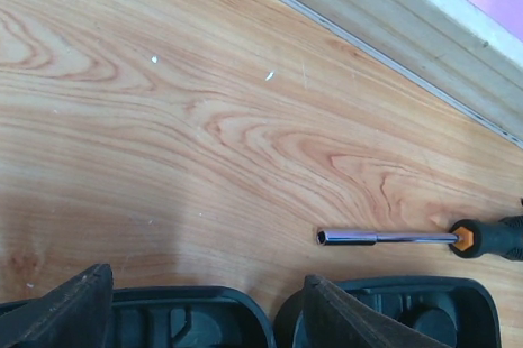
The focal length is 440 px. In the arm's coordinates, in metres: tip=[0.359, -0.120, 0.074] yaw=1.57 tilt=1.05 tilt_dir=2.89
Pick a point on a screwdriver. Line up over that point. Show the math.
Screwdriver: pixel (522, 238)
Where the gripper would land: (155, 280)
Offset right in the image: about 0.228 m
Offset up in the image: about 0.031 m
Image right, in the arm's axes = (cos(yaw), sin(yaw)) = (cos(1.57), sin(1.57)) = (0.001, 1.000)
Image up, in the arm's axes = (-sin(yaw), cos(yaw)) = (-1.000, 0.001)
Move = offset right * image right + offset up * image up = 0.228 * (0.001, 1.000) + 0.031 * (-1.000, 0.001) = (-0.031, 0.228) m
Goal = tip + move = (0.359, -0.120) + (-0.031, 0.228) = (0.328, 0.108) m
Distance to move = sqrt((-0.031)^2 + 0.228^2) = 0.230 m
Already lined up (within 0.02 m)? 0.230 >= 0.02, so no
